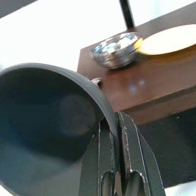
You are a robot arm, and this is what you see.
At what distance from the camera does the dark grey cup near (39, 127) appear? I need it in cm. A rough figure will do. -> 13 centimeters
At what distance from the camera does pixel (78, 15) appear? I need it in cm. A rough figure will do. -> 87 centimeters
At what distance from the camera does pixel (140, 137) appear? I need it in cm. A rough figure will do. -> 7 centimeters
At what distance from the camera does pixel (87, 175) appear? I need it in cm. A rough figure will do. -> 6 centimeters
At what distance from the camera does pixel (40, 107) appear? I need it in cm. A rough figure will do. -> 13 centimeters
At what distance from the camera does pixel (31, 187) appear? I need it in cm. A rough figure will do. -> 11 centimeters
